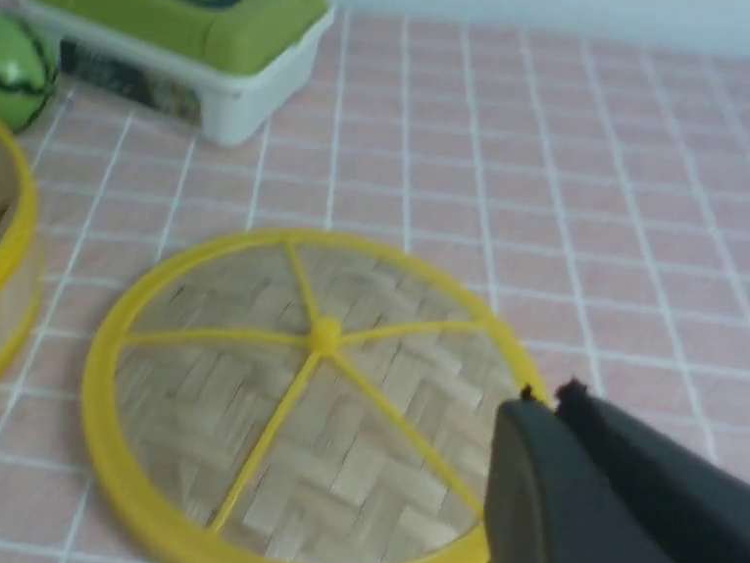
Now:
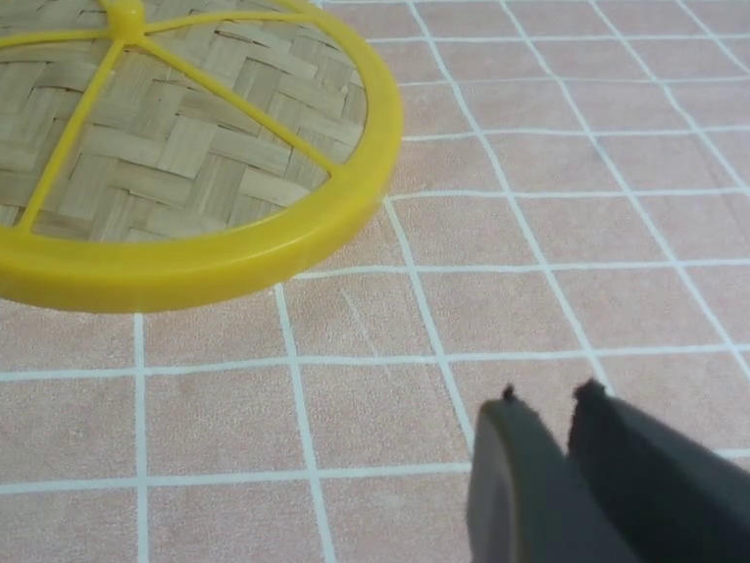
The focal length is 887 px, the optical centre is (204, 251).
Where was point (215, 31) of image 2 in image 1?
[397, 345]
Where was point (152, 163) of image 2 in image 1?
[327, 486]
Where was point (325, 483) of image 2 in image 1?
out of view
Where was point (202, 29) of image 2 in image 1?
[387, 342]
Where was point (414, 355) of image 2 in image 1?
out of view
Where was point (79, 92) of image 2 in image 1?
[276, 401]
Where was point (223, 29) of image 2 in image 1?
[404, 343]
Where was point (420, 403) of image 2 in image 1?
out of view
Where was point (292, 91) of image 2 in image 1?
[456, 423]
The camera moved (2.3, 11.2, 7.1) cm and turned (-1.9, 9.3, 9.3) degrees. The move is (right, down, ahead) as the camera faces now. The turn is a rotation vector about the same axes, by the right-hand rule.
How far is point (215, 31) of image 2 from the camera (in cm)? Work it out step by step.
Match in image 1: (397, 345)
Lens distortion: small
With the camera's turn undone = (397, 345) rotated by (1.9, -9.3, -9.3) degrees = (260, 294)
Shift in y = 294 - 31 = 263 px
Pixels from centre = 294 - 251 = 43 px
Depth = (focal length · move down - pixels from centre · move ahead) / shift = (887 · 11.2 - 43 · 7.1) / 263 = (9934.4 - 305.3) / 263 = 9629.1 / 263 = 36.6 cm
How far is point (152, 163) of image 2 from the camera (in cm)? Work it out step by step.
Match in image 1: (327, 486)
Lens distortion: small
With the camera's turn undone = (327, 486) rotated by (1.9, -9.3, -9.3) degrees = (216, 441)
Shift in y = 441 - 163 = 278 px
Pixels from centre = 441 - 251 = 190 px
Depth = (focal length · move down - pixels from centre · move ahead) / shift = (887 · 11.2 - 190 · 7.1) / 278 = (9934.4 - 1349) / 278 = 8585.4 / 278 = 30.9 cm
